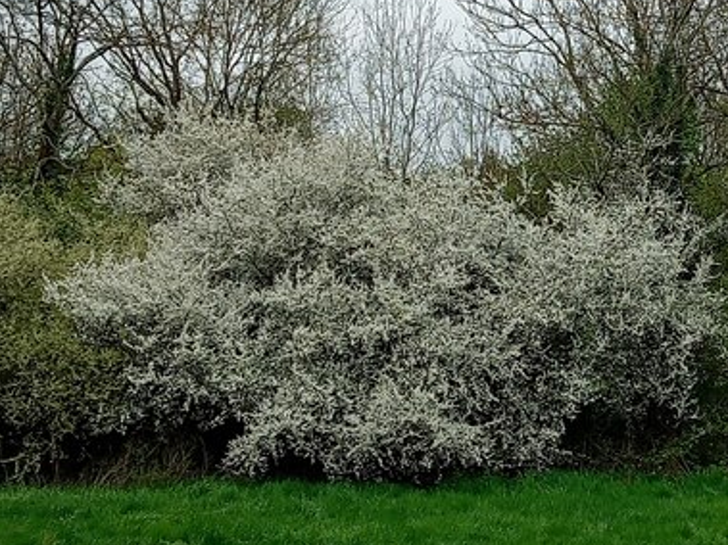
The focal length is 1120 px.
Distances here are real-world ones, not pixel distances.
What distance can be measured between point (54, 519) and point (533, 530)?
170 inches

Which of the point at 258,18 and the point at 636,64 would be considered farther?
the point at 258,18

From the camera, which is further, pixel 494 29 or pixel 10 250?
pixel 494 29

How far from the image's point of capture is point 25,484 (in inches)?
514

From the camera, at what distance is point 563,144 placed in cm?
1872

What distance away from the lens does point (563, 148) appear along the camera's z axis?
61.1 feet

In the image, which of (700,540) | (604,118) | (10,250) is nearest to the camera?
(700,540)

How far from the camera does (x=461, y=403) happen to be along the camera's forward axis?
13.6 metres

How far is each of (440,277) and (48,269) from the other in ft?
15.4

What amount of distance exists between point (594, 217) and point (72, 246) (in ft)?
22.8

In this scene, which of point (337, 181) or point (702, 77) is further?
point (702, 77)

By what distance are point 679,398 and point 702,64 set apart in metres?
7.35

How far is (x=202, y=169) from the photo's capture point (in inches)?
687

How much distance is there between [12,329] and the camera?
526 inches

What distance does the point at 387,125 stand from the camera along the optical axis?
2384cm

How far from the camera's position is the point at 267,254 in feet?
47.6

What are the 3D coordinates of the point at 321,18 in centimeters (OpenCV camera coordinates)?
(-95, -583, 2572)

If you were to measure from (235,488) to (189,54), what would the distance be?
1486 centimetres

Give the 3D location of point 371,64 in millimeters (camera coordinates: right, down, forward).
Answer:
(175, -4576, 24567)

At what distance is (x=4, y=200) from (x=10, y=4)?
920 centimetres

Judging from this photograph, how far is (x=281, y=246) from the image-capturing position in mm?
14495

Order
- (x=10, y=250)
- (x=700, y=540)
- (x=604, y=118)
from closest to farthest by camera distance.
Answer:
(x=700, y=540) → (x=10, y=250) → (x=604, y=118)

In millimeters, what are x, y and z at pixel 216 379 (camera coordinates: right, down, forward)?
(-1640, 1193, 13163)
